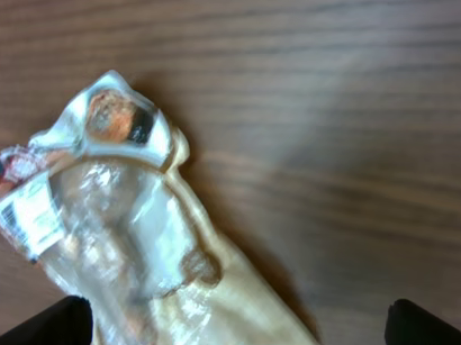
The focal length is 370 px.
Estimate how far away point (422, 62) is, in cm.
16.3
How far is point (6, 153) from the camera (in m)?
0.20
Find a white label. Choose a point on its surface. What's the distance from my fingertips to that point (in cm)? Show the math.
Where the fingertips would meet: pixel (240, 316), depth ~ 9.5 cm
White label: pixel (27, 218), depth ~ 20.1 cm
Ahead = object depth - fingertip depth = 20.1 - 9.5 = 10.6 cm
Right of the fingertips ~ -11.8 cm
Down from the fingertips ~ -1.5 cm
Distance = sqrt(ahead**2 + right**2 + down**2) = sqrt(10.6**2 + (-11.8)**2 + (-1.5)**2) = 15.9 cm
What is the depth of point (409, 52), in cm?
16.3
